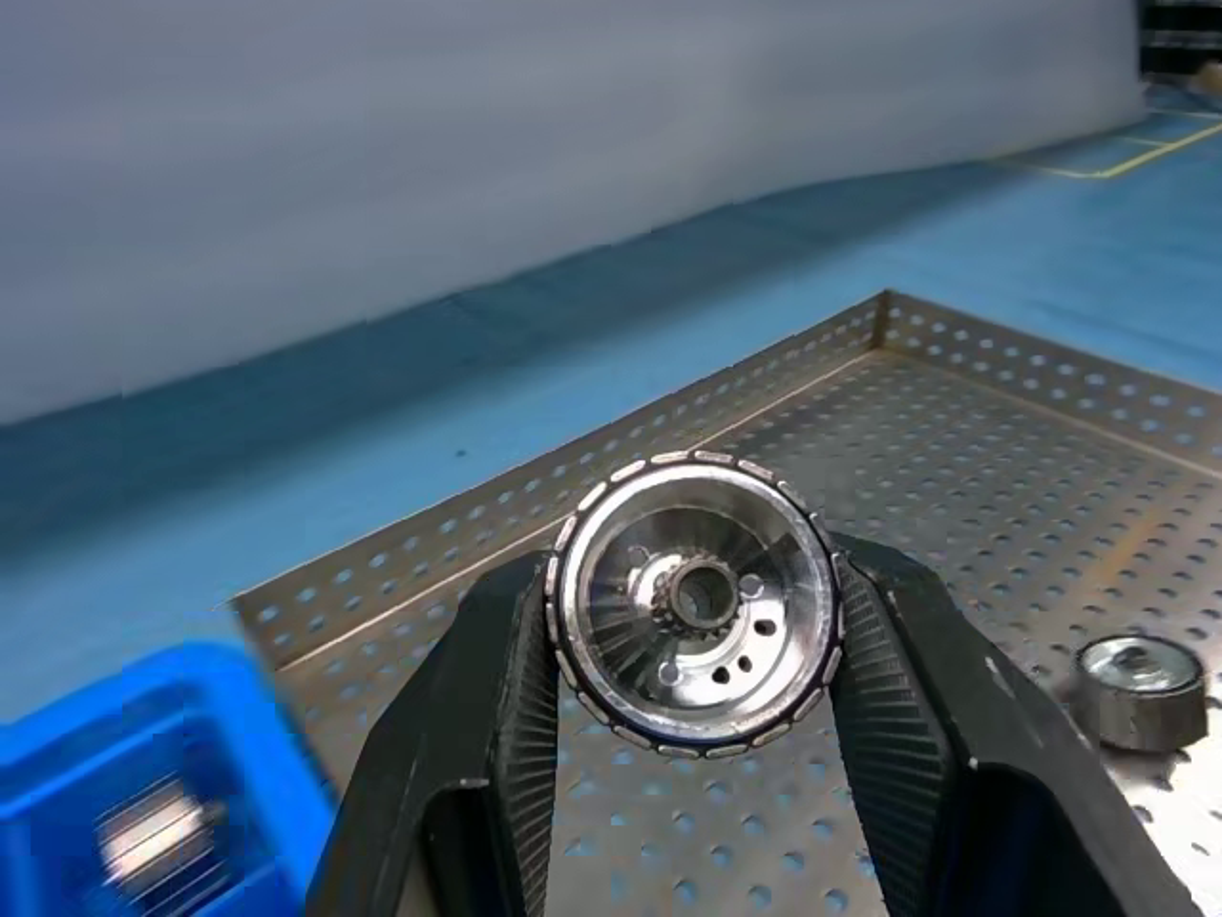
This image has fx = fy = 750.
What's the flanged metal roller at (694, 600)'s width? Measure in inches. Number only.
1.3
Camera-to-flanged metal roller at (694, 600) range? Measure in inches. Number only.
3.6
